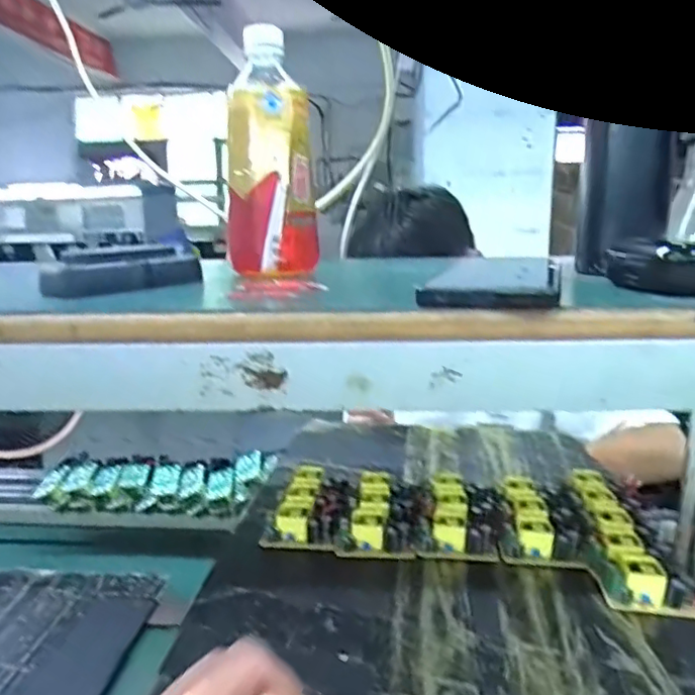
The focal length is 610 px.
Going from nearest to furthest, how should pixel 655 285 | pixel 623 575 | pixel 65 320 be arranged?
1. pixel 65 320
2. pixel 655 285
3. pixel 623 575

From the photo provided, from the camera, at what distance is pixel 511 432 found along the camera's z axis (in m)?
0.751

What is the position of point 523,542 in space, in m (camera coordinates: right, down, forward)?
(0.138, 0.153, 0.476)

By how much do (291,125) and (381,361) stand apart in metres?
0.233

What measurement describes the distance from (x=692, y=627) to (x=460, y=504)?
0.185 m

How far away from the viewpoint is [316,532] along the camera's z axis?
0.500 meters

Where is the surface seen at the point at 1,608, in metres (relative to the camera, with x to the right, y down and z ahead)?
(-0.430, 0.325, 0.756)

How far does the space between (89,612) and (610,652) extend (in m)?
0.620

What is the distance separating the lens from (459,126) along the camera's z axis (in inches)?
92.63

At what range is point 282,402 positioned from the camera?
34.5 centimetres

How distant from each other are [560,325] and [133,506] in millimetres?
726

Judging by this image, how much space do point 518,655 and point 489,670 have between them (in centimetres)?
2.5

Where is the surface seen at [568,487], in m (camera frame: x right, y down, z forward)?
(0.208, 0.132, 0.573)

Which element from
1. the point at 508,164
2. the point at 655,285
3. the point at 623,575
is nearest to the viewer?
the point at 655,285

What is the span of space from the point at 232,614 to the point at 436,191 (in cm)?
71.2

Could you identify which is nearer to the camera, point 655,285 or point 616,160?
point 655,285

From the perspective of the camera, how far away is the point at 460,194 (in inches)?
97.66

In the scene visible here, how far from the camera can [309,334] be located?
1.115ft

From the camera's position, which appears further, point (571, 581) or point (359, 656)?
point (571, 581)

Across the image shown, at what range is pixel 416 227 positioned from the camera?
93.6 centimetres

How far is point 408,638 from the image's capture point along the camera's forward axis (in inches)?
15.43

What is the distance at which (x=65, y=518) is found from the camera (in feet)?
2.858

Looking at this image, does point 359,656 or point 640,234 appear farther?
point 640,234
